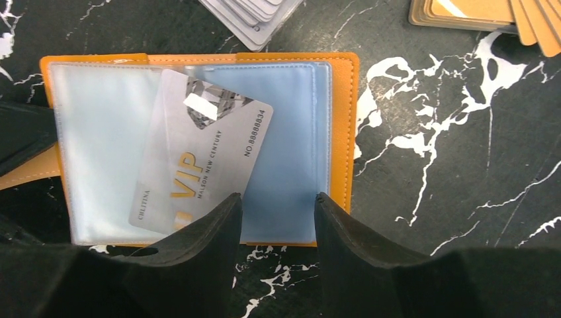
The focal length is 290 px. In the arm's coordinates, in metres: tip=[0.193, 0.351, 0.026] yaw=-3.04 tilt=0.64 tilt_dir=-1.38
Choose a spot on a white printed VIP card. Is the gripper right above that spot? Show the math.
White printed VIP card: pixel (209, 124)
Going straight down, the gripper lands at: (277, 197)
Offset right in the image ≈ -0.031 m
Offset up in the image ≈ 0.038 m
Image right, in the arm's axes = (cos(yaw), sin(yaw)) = (cos(-3.04), sin(-3.04)) = (-0.995, -0.101)
Image up, in the arm's axes = (-sin(yaw), cos(yaw)) = (0.101, -0.995)
Move = offset right * image right + offset up * image up = -0.031 * (-0.995, -0.101) + 0.038 * (0.101, -0.995) = (0.035, -0.035) m
New position = tip + move = (0.193, 0.351) + (0.035, -0.035) = (0.228, 0.316) m
Length of the move = sqrt(0.035^2 + (-0.035)^2) = 0.049 m
Lined up (within 0.02 m)? 0.049 >= 0.02, so no
